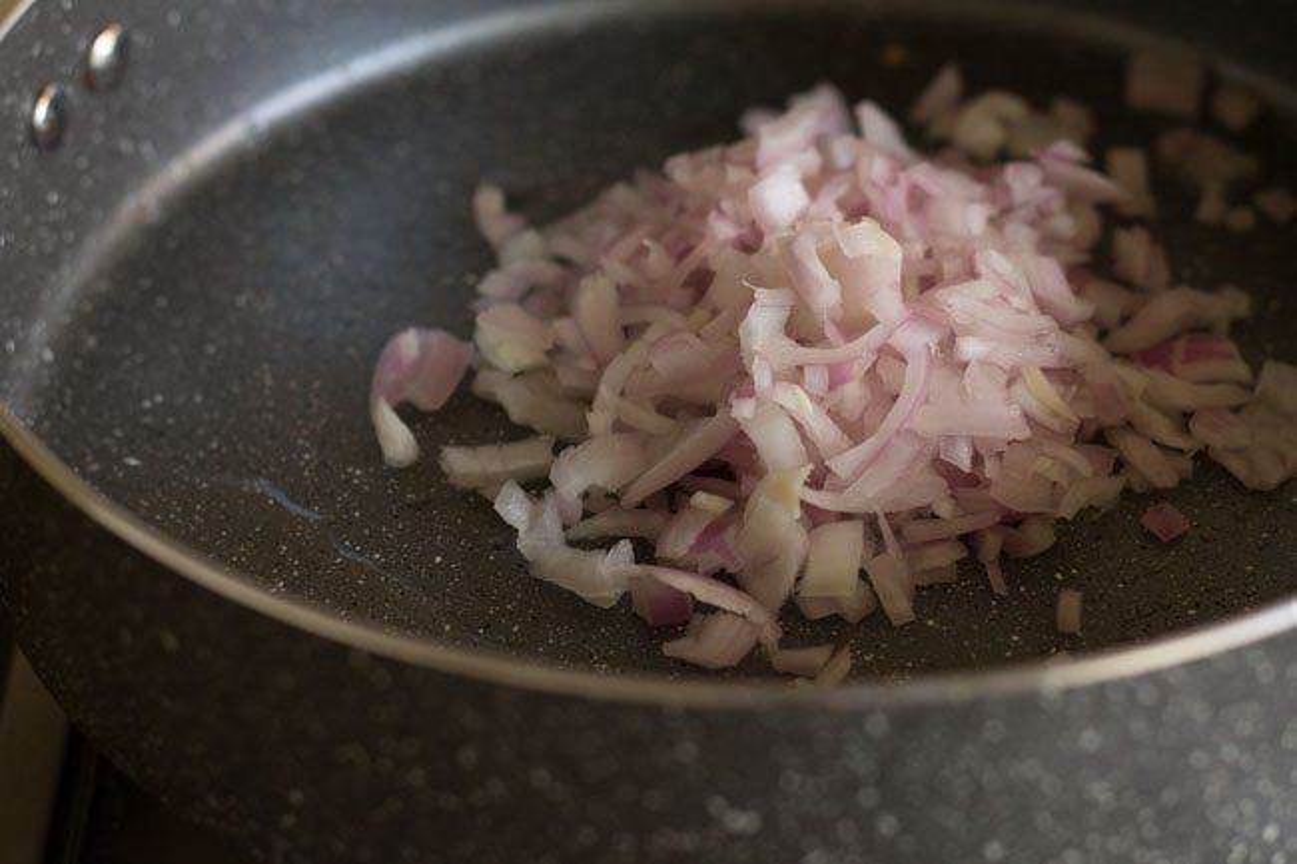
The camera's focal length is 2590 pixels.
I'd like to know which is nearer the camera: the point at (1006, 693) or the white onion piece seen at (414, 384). The point at (1006, 693).
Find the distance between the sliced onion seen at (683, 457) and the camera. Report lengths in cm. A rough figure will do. About 37 centimetres.
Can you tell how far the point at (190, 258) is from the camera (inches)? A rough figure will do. About 17 inches.
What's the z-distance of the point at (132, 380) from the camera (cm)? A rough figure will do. About 40 centimetres.
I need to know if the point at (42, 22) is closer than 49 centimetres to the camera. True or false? True.
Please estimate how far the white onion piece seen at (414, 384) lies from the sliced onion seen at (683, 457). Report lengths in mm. About 51 millimetres.
